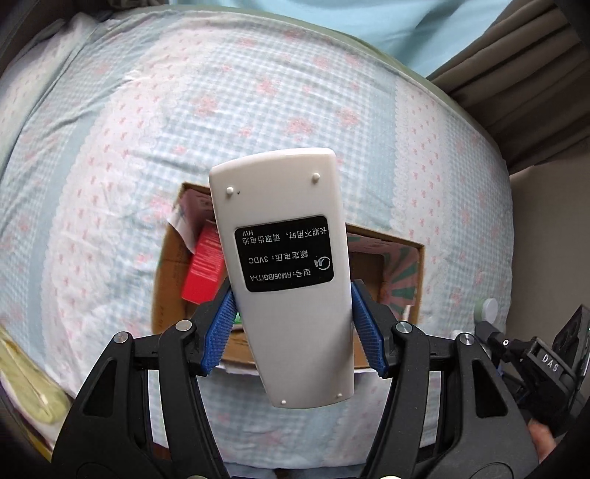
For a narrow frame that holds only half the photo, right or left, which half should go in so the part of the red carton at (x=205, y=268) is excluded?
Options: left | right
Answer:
right
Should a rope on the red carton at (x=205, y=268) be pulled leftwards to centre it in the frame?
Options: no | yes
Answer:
no
